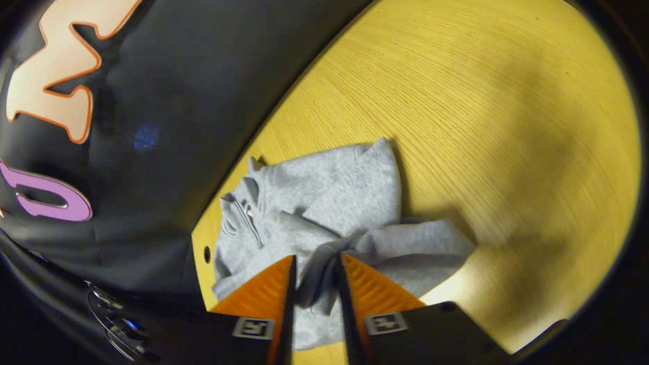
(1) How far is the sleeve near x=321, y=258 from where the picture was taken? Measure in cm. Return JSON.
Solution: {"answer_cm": 14.1}
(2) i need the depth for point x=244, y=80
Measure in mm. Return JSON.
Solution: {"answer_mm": 331}
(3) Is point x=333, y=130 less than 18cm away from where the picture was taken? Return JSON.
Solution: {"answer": false}
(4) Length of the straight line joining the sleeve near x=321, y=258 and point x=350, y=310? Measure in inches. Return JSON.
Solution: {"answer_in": 2.4}
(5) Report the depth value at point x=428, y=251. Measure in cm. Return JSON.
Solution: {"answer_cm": 13.9}
